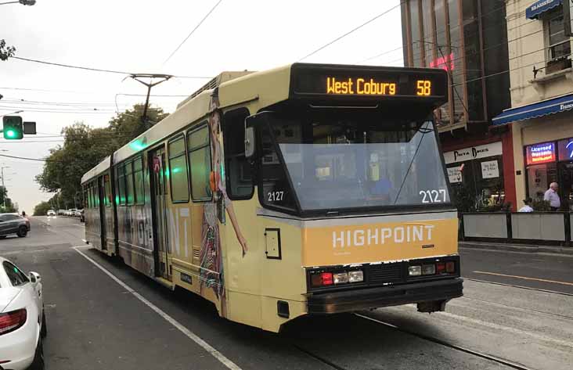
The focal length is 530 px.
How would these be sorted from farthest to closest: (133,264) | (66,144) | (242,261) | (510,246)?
(66,144) → (510,246) → (133,264) → (242,261)

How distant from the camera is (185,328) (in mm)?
7328

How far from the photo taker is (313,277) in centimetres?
522

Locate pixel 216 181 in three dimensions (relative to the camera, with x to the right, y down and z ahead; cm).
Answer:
(-85, -5, 645)

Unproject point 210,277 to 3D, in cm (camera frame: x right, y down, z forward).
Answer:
(-97, 118, 677)

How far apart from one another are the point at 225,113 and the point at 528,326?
4469mm

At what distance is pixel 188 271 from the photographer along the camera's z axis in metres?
7.75

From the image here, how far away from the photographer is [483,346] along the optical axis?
568 cm

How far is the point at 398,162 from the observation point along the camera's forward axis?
578 centimetres

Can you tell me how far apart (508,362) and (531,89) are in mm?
17094

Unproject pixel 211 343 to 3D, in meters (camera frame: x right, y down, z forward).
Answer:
(-0.92, 1.94, 6.49)

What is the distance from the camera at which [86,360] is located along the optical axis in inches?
242

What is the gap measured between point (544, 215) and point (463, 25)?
10363 mm

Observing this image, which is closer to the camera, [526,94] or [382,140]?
[382,140]

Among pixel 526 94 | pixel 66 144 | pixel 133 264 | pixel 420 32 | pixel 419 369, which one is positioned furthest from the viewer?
pixel 66 144

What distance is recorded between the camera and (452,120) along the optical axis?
23.0 m

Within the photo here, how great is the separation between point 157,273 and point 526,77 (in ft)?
53.9

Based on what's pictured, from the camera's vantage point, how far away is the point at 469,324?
6.64m

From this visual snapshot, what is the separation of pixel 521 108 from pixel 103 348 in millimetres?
17878

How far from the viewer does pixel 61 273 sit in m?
14.3

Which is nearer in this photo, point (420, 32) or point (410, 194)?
point (410, 194)

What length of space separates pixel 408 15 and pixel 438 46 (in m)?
3.19
